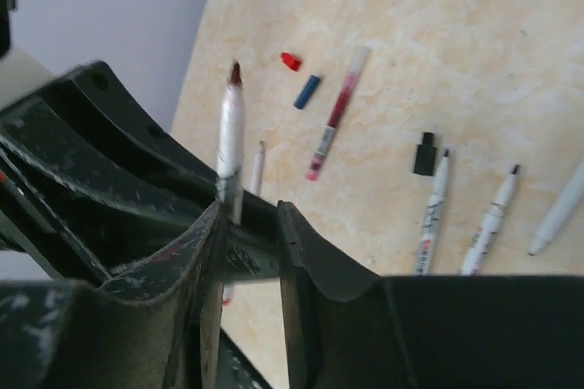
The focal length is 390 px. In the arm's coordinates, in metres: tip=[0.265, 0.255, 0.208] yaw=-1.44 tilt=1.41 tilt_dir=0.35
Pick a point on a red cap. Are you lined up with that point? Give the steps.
Red cap: pixel (289, 59)
Going straight down, the gripper lands at: (490, 259)
Gap right in the image ≈ -0.165 m
Gap up in the image ≈ 0.254 m
Image right, in the arm's axes = (cos(yaw), sin(yaw)) = (cos(-1.44), sin(-1.44)) = (0.130, -0.991)
Image up, in the arm's axes = (-sin(yaw), cos(yaw)) = (0.991, 0.130)
Move = gap right × image right + gap up × image up = -0.165 × (0.130, -0.991) + 0.254 × (0.991, 0.130) = (0.230, 0.197) m
New position = tip + move = (0.265, 0.255) + (0.230, 0.197) = (0.495, 0.452) m
Length of the move = √(0.230² + 0.197²) = 0.303 m
Lined up (within 0.02 m)? 0.303 ≥ 0.02, so no
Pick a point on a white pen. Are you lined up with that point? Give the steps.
White pen: pixel (491, 221)
Going straight down, the gripper lands at: (490, 259)
Gap right in the image ≈ 0.009 m
Gap up in the image ≈ 0.022 m
Image right, in the arm's axes = (cos(yaw), sin(yaw)) = (cos(-1.44), sin(-1.44)) = (0.130, -0.991)
Image up, in the arm's axes = (-sin(yaw), cos(yaw)) = (0.991, 0.130)
Move = gap right × image right + gap up × image up = 0.009 × (0.130, -0.991) + 0.022 × (0.991, 0.130) = (0.023, -0.006) m
New position = tip + move = (0.265, 0.255) + (0.023, -0.006) = (0.288, 0.249) m
Length of the move = √(0.023² + (-0.006)²) = 0.024 m
Lined up (within 0.02 m)? 0.024 ≥ 0.02, so no
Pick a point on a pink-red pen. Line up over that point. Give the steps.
Pink-red pen: pixel (362, 52)
Going straight down, the gripper lands at: (490, 259)
Gap right in the image ≈ -0.071 m
Gap up in the image ≈ 0.209 m
Image right, in the arm's axes = (cos(yaw), sin(yaw)) = (cos(-1.44), sin(-1.44)) = (0.130, -0.991)
Image up, in the arm's axes = (-sin(yaw), cos(yaw)) = (0.991, 0.130)
Move = gap right × image right + gap up × image up = -0.071 × (0.130, -0.991) + 0.209 × (0.991, 0.130) = (0.198, 0.098) m
New position = tip + move = (0.265, 0.255) + (0.198, 0.098) = (0.463, 0.353) m
Length of the move = √(0.198² + 0.098²) = 0.221 m
Already lined up (within 0.02 m)? 0.221 ≥ 0.02, so no
